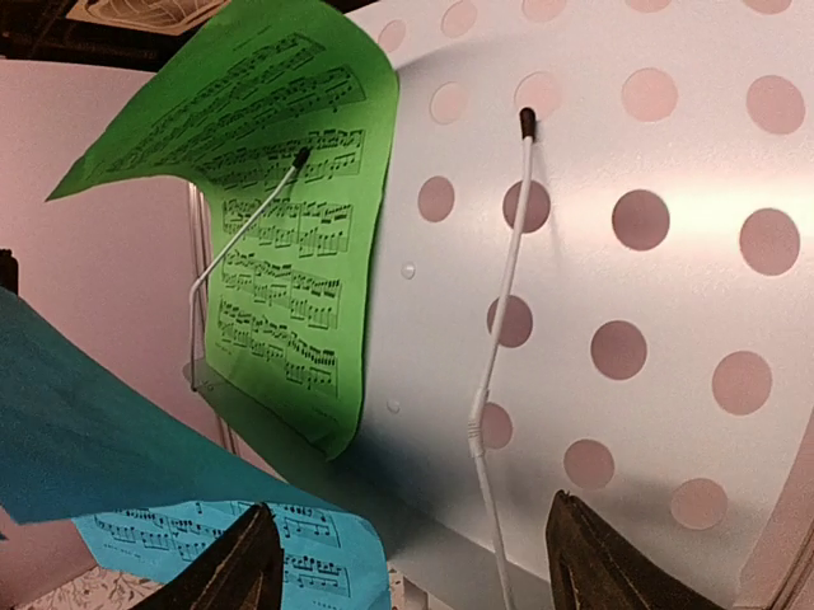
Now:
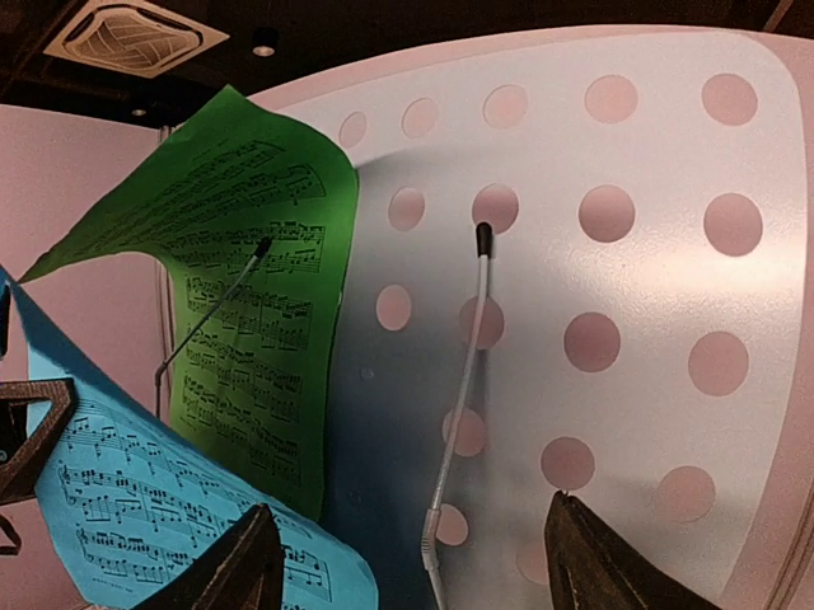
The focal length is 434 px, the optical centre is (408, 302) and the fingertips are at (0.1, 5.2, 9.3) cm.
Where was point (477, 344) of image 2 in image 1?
[523, 227]
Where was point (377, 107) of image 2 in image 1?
[415, 13]
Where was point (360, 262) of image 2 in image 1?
[401, 160]
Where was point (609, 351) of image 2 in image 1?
[658, 229]
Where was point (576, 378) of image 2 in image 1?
[626, 258]
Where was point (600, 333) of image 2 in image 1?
[648, 210]
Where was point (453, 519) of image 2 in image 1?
[497, 417]
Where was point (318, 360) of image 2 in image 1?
[358, 262]
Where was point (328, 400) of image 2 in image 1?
[368, 304]
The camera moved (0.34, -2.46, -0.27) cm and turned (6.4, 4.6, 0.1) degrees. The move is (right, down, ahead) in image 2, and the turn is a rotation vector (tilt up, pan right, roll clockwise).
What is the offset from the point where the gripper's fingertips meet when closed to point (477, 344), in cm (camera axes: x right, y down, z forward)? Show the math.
In image 1: (523, 227)
Lens distortion: small
Without the rotation = (523, 227) rotated by (-6.4, -4.6, -0.1) degrees = (485, 277)
Shift in y = 277 − 344 = -67 px
Pixels from centre = 277 − 302 = -25 px
Depth = (focal length × move down − pixels from centre × move ahead) / shift = (434 × (-2.46) − (-25) × (-0.27)) / (-67) = (-1067.64 − 6.75) / (-67) = -1074.39 / (-67) = 16.0 cm
Right of the camera = (x − centre x) × depth / focal length = (477 − 408) × 16.0 / 434 = 2.5 cm
Down from the camera = (y − centre y) × depth / focal length = (344 − 302) × 16.0 / 434 = 1.5 cm
Offset = (right, down, depth) − fingertips = (2.5, 1.5, 16.0) − (0.1, 5.2, 9.3) = (2.4, -3.7, 6.7) cm
Between the fingers? no
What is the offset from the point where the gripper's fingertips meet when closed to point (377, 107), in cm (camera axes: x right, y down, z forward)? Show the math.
In image 1: (415, 13)
Lens distortion: too large to triangulate
Depth ≈ 19.8 cm
Right of the camera ≈ -1.5 cm
Down from the camera ≈ -9.6 cm
Offset = (right, down, depth) − fingertips = (-1.5, -9.6, 19.8) − (0.1, 5.2, 9.3) = (-1.6, -14.8, 10.5) cm
Between the fingers? no
